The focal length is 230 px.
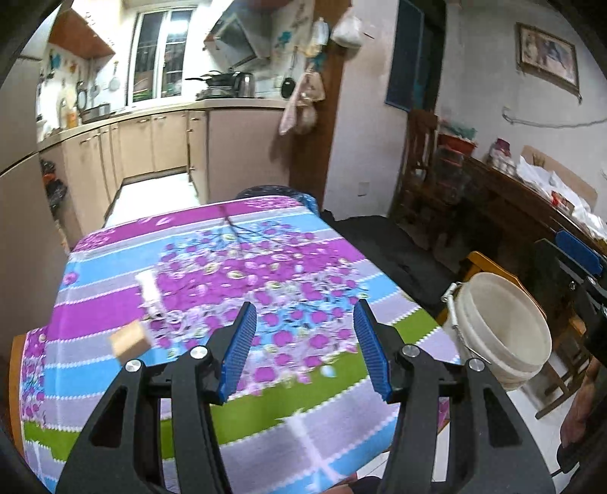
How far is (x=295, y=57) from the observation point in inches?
42.32

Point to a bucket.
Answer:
(500, 330)

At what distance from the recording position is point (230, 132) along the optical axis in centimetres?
105.7

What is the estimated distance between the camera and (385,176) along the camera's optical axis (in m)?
1.46

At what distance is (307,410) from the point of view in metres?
0.20

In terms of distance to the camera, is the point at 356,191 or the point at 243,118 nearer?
the point at 243,118

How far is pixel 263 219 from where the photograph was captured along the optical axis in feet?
1.64

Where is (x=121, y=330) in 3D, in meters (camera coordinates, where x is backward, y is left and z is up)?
(-0.197, 0.215, -0.094)

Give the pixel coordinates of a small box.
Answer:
(129, 342)

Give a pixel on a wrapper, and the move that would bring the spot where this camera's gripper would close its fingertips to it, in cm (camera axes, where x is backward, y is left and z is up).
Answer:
(150, 290), offset (-13.7, 21.5, -2.1)

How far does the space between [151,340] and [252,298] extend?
0.15 m

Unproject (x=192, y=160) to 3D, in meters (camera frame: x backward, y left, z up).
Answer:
(-1.710, 0.967, 0.771)

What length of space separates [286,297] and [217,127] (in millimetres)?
1060

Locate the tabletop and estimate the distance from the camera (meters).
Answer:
(265, 414), 0.188 meters

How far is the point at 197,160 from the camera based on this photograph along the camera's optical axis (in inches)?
56.10

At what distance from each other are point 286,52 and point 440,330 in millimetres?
1715

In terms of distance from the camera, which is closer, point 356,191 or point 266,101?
point 266,101

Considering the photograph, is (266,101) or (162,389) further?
(266,101)

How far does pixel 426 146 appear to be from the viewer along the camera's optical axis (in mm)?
1458

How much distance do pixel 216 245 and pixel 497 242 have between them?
1.38 m

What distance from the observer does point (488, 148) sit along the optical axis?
1.31 m
